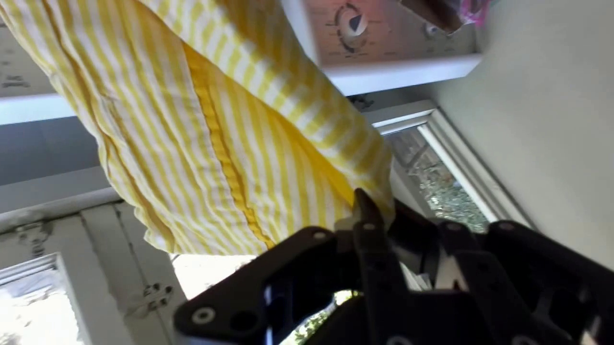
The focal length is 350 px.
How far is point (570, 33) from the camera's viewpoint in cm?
87.5

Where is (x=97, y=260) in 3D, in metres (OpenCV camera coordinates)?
(-0.334, 0.137, 0.554)

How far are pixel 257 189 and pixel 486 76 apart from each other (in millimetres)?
1111

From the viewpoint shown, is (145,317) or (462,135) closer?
(145,317)

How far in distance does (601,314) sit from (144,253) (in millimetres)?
634

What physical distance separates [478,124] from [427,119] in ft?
0.632

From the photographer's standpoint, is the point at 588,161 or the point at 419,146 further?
the point at 419,146

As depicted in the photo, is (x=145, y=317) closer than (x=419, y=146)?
Yes

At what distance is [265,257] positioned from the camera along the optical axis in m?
0.107

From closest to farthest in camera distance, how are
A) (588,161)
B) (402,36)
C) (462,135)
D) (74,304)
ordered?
1. (74,304)
2. (402,36)
3. (588,161)
4. (462,135)

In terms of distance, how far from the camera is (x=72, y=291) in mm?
514

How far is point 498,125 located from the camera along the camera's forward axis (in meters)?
1.103

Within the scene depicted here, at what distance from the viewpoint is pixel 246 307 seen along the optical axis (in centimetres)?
8.8

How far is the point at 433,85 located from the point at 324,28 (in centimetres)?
78.9

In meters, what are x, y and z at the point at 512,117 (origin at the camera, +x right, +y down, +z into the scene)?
(0.608, -0.167, 1.055)

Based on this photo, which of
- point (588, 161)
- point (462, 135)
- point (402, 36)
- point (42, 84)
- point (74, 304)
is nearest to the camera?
point (42, 84)

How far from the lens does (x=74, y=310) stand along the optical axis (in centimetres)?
50.4

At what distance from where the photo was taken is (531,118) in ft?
3.317

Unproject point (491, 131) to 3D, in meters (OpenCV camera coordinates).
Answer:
(0.583, -0.134, 1.128)

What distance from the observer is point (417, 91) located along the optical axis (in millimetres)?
1330

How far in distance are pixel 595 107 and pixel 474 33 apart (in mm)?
395

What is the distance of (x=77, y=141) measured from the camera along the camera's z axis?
2.061 ft

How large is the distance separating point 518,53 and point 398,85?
40.3 cm
